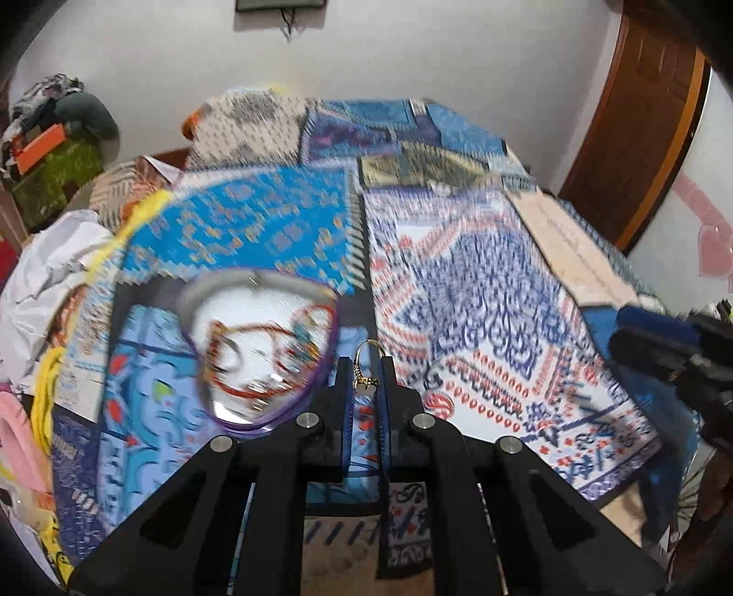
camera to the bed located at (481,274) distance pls 7.2 in
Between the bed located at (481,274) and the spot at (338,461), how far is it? 6.2 in
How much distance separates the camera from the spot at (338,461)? 2.6 in
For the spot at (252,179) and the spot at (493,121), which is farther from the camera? the spot at (493,121)
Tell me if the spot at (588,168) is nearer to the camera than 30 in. no
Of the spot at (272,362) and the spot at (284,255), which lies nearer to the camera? the spot at (272,362)
